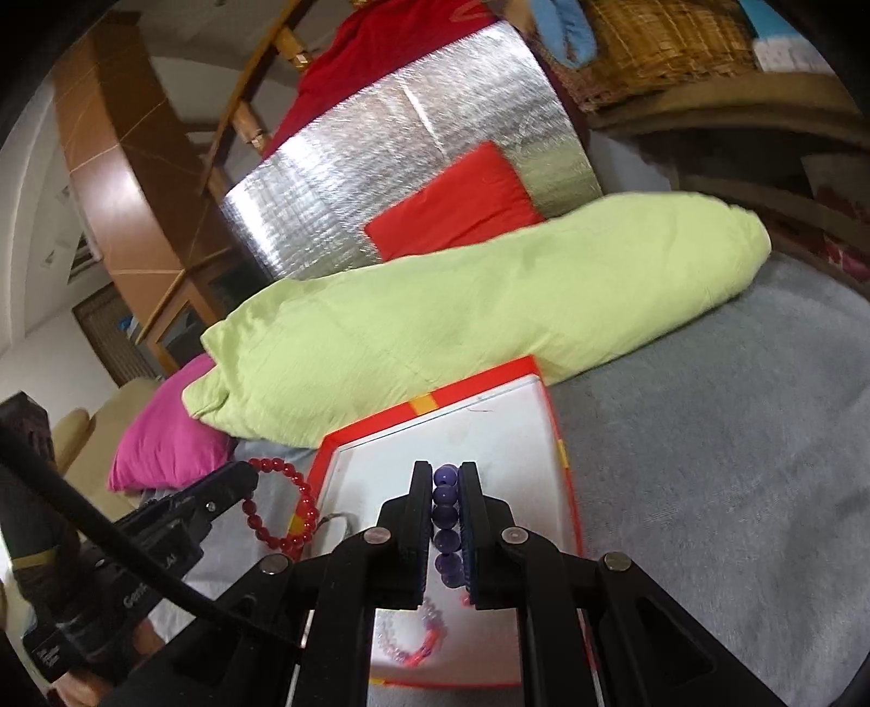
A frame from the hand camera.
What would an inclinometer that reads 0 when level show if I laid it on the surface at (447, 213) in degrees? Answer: 62°
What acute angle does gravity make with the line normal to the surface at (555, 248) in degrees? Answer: 9°
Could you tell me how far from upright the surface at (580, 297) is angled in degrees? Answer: 39°
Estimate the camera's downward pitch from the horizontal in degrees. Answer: 24°
